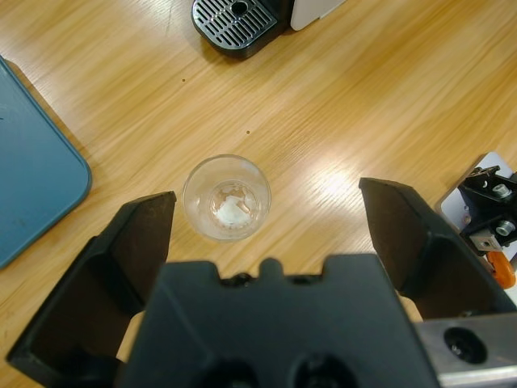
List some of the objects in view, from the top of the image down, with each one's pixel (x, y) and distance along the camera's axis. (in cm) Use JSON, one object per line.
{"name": "black coffee machine", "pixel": [236, 28], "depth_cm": 27.0}
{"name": "blue tray", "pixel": [43, 177], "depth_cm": 26.3}

